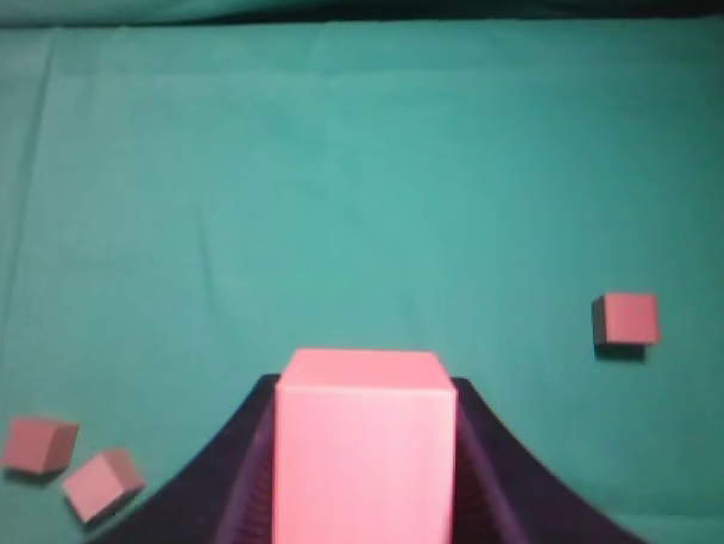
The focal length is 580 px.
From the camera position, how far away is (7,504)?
401mm

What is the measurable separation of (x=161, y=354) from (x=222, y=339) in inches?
1.75

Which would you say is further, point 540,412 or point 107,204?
point 107,204

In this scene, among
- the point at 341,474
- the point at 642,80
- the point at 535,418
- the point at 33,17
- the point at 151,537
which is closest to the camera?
the point at 151,537

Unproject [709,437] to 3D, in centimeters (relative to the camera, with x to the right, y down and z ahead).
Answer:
(21.3, 10.1, 36.4)

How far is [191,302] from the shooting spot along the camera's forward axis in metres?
0.420

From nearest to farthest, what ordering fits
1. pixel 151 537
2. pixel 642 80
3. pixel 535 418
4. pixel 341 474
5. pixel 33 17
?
pixel 151 537 → pixel 341 474 → pixel 535 418 → pixel 642 80 → pixel 33 17

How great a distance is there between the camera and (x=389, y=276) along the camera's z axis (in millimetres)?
409

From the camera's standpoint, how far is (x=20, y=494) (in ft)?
1.316

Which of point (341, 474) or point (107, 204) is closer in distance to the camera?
point (341, 474)

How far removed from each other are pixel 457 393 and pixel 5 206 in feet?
1.527

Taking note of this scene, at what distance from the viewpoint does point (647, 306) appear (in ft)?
1.176

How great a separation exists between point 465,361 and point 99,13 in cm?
40.8

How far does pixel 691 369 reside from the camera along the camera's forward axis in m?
0.373

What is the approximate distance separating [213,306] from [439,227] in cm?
17.0

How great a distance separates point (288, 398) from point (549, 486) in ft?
0.143

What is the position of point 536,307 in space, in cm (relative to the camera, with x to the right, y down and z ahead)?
(11.7, 2.4, 39.3)

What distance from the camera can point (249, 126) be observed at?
17.80 inches

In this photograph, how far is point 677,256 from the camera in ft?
1.282

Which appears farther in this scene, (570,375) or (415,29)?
(415,29)

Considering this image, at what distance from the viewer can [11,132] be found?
47.4cm

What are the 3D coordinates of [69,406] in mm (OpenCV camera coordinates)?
(-201, 92, 411)

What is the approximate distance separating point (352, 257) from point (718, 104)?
0.285 m
